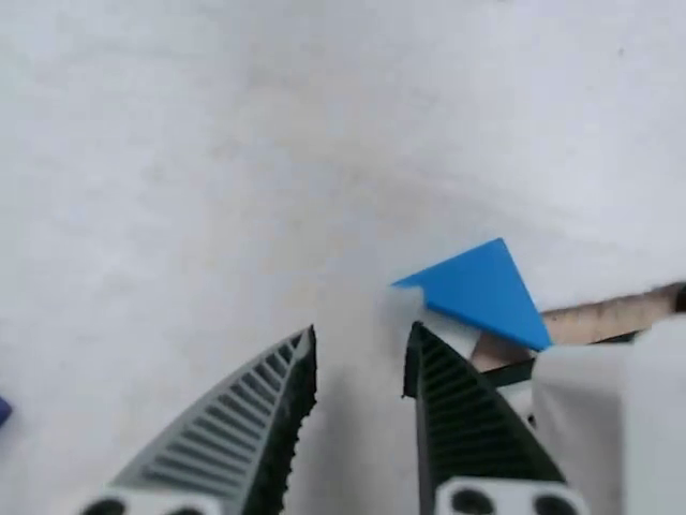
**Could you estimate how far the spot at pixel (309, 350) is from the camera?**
Around 0.120m.

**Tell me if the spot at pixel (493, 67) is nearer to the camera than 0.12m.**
No.

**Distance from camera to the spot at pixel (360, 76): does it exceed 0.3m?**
No.

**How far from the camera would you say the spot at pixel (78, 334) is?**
Around 0.166m.

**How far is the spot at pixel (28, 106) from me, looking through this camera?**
Around 0.184m.

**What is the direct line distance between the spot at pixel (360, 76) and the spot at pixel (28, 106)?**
Around 0.126m.

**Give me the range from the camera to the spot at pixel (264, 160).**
Around 0.175m.

